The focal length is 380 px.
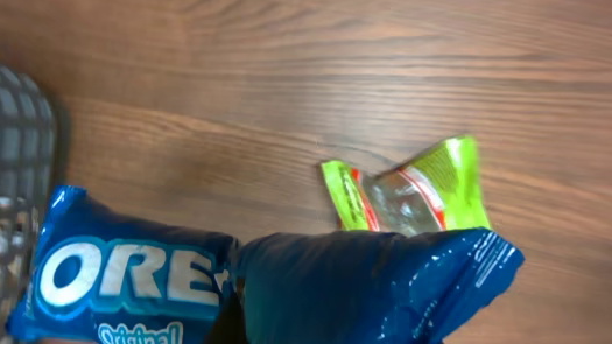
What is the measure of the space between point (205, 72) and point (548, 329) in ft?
1.47

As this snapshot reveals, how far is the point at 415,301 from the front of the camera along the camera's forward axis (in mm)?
61

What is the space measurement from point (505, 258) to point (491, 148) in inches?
13.83

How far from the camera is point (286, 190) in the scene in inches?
15.05

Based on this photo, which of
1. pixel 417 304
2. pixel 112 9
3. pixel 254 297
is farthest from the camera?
pixel 112 9

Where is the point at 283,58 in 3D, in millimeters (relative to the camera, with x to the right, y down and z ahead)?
(-21, -110, 370)

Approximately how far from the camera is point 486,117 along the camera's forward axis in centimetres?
37.3

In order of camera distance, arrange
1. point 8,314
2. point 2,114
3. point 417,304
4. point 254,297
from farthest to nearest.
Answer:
point 8,314 > point 2,114 > point 254,297 > point 417,304

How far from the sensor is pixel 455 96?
37.2 cm

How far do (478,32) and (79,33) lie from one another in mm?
389

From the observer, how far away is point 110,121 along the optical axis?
1.239ft

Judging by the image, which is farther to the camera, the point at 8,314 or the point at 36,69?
the point at 36,69

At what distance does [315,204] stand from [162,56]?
0.21m

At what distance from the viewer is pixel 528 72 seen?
36.9 cm

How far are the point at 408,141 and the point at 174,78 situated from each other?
23.9cm

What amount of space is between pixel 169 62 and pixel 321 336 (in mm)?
362

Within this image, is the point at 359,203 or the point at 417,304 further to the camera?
the point at 359,203

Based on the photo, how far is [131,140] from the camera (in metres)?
0.38

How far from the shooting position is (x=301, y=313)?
71 mm

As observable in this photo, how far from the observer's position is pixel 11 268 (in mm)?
314

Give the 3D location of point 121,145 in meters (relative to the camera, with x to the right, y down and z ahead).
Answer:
(-0.182, -0.026, 0.380)

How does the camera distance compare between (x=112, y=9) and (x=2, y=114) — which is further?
(x=112, y=9)

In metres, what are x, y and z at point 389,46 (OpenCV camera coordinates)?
(0.082, -0.123, 0.368)
